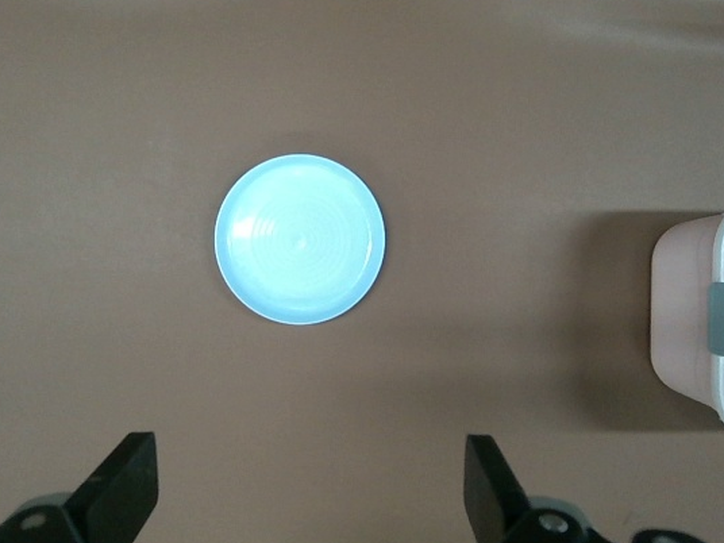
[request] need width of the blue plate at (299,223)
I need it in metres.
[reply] 0.185
